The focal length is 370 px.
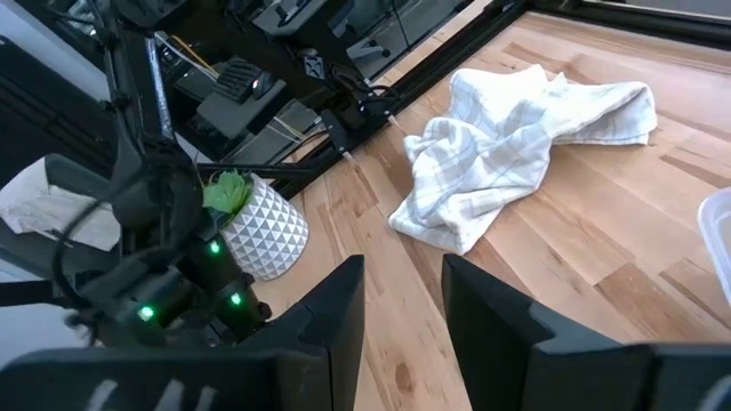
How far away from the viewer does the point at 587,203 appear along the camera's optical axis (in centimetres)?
38.0

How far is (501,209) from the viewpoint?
43.6 cm

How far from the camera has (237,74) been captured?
1.316 metres

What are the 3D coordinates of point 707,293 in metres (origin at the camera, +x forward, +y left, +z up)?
(0.281, -0.255, -0.067)

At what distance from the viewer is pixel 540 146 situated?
0.389 metres

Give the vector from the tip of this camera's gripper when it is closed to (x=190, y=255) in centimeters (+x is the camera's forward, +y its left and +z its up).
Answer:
(20.7, 16.7, -2.4)

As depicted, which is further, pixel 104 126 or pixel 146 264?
pixel 104 126

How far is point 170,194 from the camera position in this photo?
323mm

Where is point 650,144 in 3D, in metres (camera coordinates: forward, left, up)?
(0.380, -0.286, 0.063)

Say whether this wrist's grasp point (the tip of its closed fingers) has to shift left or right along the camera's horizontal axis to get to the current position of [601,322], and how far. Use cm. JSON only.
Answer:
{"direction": "right", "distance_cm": 18.1}

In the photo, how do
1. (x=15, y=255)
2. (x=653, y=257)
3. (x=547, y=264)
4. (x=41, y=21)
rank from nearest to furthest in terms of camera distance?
1. (x=653, y=257)
2. (x=547, y=264)
3. (x=15, y=255)
4. (x=41, y=21)

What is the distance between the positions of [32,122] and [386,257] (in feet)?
10.561

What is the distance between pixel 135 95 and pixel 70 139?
10.157 ft

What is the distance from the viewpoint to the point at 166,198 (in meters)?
0.324

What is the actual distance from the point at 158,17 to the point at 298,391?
0.429 meters

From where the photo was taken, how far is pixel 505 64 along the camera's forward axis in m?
0.610

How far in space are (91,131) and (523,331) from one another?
3.530 metres

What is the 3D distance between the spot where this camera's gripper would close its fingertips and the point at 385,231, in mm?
420

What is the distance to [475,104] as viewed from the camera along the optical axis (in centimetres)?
50.7

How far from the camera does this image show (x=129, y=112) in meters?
0.334

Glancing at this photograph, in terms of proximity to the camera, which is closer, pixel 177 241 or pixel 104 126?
pixel 177 241

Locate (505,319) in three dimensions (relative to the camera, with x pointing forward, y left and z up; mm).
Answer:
(67, -24, -20)

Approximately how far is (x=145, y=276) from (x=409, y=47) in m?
3.133

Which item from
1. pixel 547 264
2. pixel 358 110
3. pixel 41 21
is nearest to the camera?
pixel 547 264

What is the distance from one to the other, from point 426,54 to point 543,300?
605 mm

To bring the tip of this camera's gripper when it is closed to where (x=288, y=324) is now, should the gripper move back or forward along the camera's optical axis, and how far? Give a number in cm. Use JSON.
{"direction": "back", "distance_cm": 4.3}
